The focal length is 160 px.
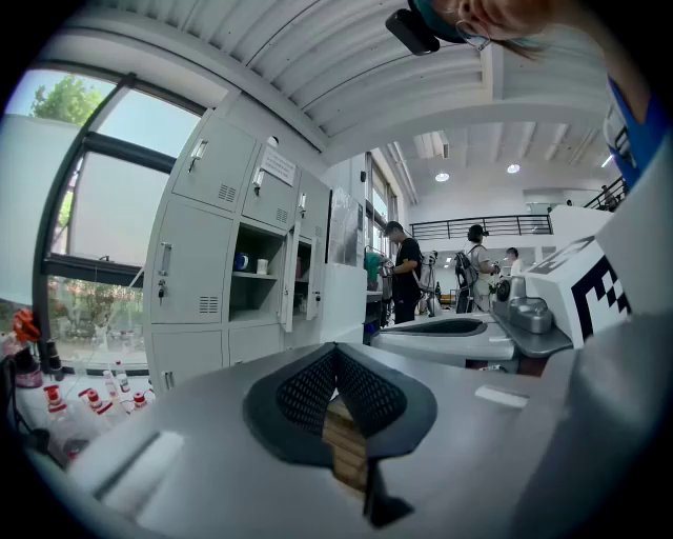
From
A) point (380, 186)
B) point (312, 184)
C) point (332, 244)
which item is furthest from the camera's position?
point (380, 186)

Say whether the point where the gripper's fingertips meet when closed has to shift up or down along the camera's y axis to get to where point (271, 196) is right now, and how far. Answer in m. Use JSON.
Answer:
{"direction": "up", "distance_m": 0.414}

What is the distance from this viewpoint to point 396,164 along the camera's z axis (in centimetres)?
457.3

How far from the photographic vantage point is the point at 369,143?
1.516 metres

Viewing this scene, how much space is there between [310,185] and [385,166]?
4.667m

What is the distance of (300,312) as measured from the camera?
96.7cm

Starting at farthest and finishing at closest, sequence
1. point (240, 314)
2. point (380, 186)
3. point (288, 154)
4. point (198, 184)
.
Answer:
point (380, 186) → point (288, 154) → point (240, 314) → point (198, 184)

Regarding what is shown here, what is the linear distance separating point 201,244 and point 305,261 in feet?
2.118

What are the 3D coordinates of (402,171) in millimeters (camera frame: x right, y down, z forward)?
(2260, -3357, 4813)

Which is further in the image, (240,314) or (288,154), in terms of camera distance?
(288,154)

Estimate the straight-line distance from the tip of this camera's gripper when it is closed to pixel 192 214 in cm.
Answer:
68.1

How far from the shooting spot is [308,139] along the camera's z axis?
5.011 feet

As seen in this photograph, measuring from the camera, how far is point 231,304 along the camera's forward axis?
922 mm

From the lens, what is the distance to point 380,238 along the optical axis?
4.257m

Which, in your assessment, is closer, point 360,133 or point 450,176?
point 360,133

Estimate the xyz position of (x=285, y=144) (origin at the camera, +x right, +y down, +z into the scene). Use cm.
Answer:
(-51.7, -122.9, 131.7)

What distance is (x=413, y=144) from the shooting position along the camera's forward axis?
3.867 metres

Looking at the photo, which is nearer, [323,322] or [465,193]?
[323,322]

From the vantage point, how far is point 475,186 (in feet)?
14.844

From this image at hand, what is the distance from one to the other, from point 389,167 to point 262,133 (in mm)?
4524

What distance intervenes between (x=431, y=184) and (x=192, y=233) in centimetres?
747.6

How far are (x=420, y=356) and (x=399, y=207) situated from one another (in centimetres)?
660.2

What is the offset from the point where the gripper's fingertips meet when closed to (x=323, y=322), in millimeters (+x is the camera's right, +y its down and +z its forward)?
(-104, 330, 953)

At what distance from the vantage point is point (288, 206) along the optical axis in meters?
0.824

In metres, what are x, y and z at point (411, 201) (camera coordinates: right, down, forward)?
(3.196, -2.831, 6.178)

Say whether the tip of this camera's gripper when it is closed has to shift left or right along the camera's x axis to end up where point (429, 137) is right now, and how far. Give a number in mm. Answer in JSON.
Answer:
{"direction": "right", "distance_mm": 2697}

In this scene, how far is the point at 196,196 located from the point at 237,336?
58.8 centimetres
